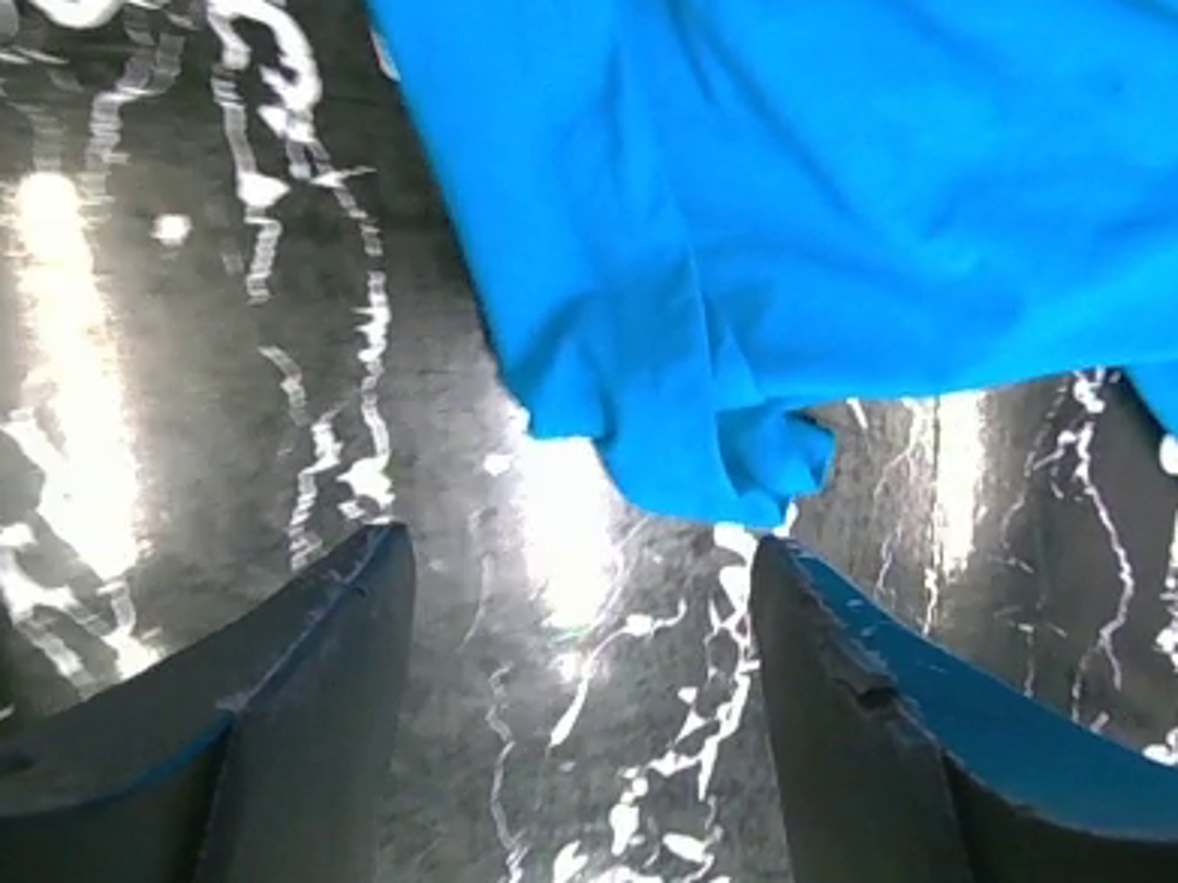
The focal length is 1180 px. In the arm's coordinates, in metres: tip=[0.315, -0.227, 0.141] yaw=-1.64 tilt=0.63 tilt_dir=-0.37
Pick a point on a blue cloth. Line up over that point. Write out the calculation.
Blue cloth: pixel (866, 37)
Going straight down, the gripper lands at: (470, 355)
Error right in the picture ≈ 0.086 m
Error up in the picture ≈ 0.071 m
Picture right, in the arm's axes = (cos(yaw), sin(yaw)) = (cos(-1.64), sin(-1.64)) = (-0.069, -0.998)
Picture up, in the arm's axes = (-sin(yaw), cos(yaw)) = (0.998, -0.069)
Move = error right * picture right + error up * picture up = 0.086 * (-0.069, -0.998) + 0.071 * (0.998, -0.069) = (0.065, -0.091) m
New position = tip + move = (0.315, -0.227) + (0.065, -0.091) = (0.380, -0.318) m
Length of the move = sqrt(0.065^2 + (-0.091)^2) = 0.112 m
Lined up to begin with (within 0.02 m)? 0.112 >= 0.02, so no
